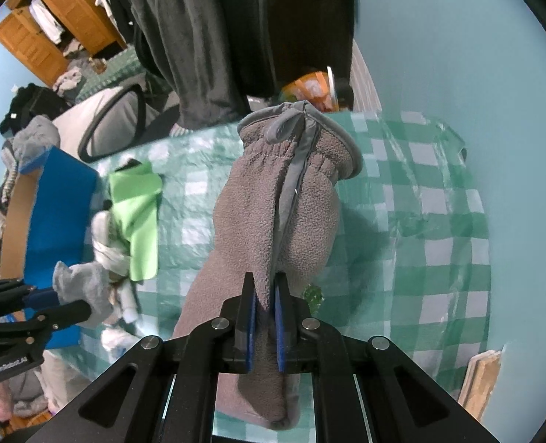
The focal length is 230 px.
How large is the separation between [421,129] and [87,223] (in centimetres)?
51.6

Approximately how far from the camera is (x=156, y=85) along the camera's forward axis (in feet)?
4.032

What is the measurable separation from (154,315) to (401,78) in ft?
2.105

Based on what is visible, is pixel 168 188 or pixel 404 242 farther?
pixel 168 188

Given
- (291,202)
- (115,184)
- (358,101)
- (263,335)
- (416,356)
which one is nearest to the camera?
(263,335)

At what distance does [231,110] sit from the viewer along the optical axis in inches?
20.13

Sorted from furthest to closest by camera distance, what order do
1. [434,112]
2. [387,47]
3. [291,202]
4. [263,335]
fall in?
1. [387,47]
2. [434,112]
3. [291,202]
4. [263,335]

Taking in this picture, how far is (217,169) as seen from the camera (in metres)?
0.262

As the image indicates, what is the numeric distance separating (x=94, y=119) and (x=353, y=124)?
714mm

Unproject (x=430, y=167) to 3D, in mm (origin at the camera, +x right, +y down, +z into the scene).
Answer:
(186, -64, 215)

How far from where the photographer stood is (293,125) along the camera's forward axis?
0.412 ft

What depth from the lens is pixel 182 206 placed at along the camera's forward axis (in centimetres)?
25.8

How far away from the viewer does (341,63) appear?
812 millimetres

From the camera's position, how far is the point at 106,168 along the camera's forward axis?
0.308 metres

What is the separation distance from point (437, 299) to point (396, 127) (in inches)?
8.01

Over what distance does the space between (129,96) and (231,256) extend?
1346mm

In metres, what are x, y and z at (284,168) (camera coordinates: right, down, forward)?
(0.007, -0.030, 0.124)

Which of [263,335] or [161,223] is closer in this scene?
[263,335]

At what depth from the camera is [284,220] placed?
11.5 centimetres

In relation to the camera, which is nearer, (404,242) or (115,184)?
(404,242)

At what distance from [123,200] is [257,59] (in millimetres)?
335

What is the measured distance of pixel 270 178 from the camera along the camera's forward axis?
0.125 metres

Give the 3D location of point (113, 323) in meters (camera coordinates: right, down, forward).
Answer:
(-0.200, 0.130, 0.215)
